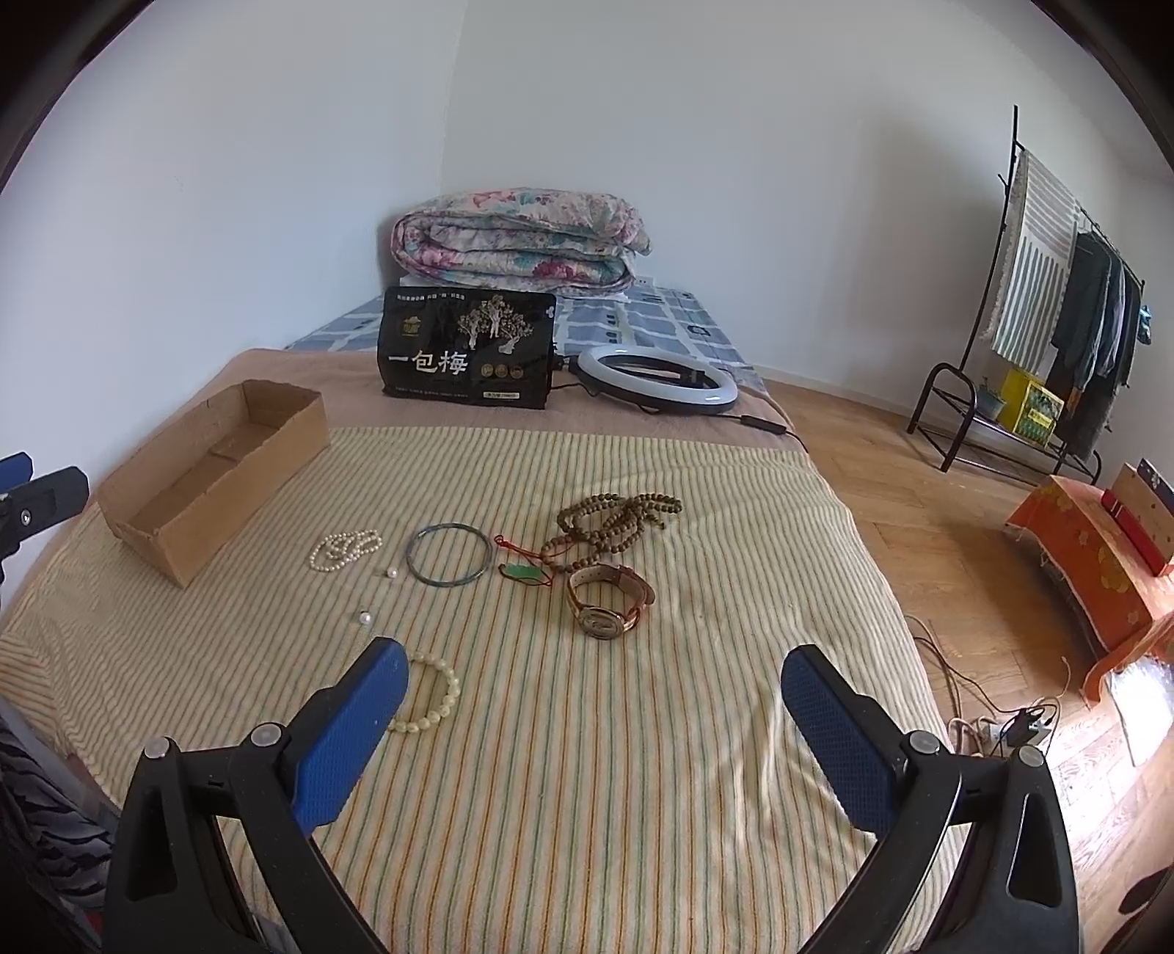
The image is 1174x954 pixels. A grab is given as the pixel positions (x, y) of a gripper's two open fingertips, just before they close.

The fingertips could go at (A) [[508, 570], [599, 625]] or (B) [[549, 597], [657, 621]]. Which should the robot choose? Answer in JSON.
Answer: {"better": "B", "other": "finger_hits_object"}

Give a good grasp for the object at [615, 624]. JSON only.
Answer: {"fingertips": [[553, 589], [666, 613]]}

